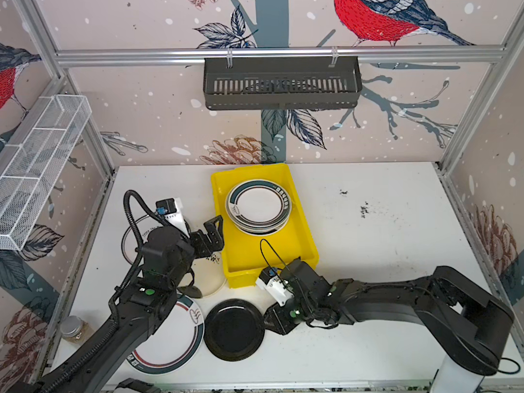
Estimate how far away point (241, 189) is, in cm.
110.2
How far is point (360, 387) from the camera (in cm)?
81.2
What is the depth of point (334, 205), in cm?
113.8
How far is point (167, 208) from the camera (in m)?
0.713
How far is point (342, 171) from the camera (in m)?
1.237
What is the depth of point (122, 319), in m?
0.547
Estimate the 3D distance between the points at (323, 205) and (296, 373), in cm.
52.0
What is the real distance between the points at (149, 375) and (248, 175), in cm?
60.5
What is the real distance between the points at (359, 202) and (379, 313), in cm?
59.1
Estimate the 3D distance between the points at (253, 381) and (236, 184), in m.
0.556
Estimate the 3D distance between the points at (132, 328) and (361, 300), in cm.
38.0
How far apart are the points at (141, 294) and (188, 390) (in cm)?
34.4
